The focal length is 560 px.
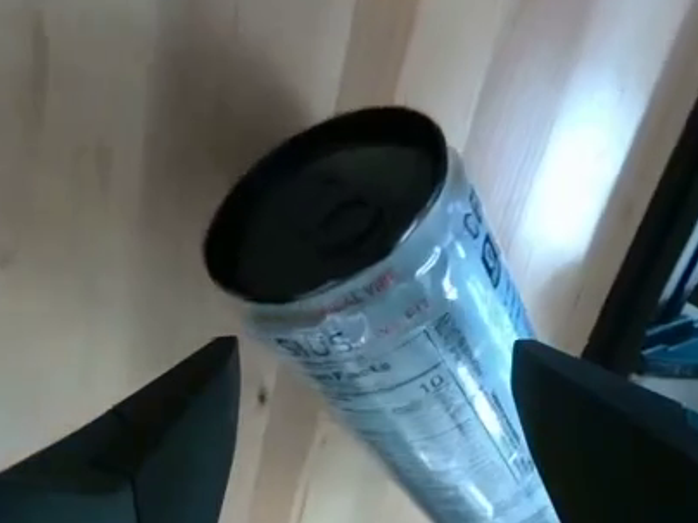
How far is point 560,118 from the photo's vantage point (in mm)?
183

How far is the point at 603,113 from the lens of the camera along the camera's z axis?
0.19 m

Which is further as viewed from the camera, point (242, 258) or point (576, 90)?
point (576, 90)

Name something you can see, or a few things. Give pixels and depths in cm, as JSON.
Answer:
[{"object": "slim silver can", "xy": [398, 351], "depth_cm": 10.0}]

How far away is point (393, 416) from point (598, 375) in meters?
0.04

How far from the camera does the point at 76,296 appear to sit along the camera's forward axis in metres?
0.13

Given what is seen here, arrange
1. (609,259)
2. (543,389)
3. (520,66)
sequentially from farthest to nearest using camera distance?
(609,259) → (520,66) → (543,389)

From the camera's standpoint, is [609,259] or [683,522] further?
[609,259]

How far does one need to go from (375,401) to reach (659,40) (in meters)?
0.16

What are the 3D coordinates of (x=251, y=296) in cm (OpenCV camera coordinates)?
(-1.7, 0.6, 9.9)

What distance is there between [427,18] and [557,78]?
5.4cm

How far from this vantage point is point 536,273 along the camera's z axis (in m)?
0.21

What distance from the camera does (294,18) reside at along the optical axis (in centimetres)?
12.9

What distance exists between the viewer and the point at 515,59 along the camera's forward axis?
16.4 centimetres

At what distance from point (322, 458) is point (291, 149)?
12.3 cm

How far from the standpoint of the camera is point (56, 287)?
5.08 inches

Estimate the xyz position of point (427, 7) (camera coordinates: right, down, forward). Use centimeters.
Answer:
(2.0, -6.5, 14.3)

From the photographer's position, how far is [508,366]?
113 millimetres
